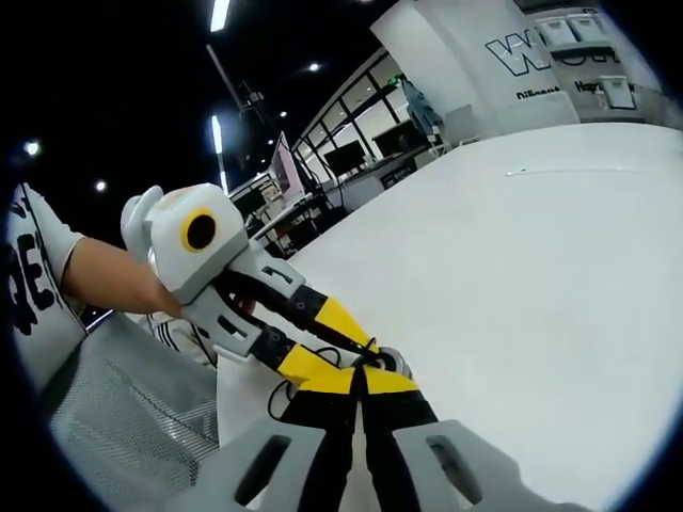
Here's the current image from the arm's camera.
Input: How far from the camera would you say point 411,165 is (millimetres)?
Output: 2061 mm
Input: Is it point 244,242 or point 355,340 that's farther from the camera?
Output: point 244,242
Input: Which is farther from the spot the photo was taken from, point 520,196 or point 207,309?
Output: point 520,196
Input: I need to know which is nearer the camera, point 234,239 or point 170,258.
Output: point 170,258
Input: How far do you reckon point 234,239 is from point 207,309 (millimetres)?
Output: 55 mm
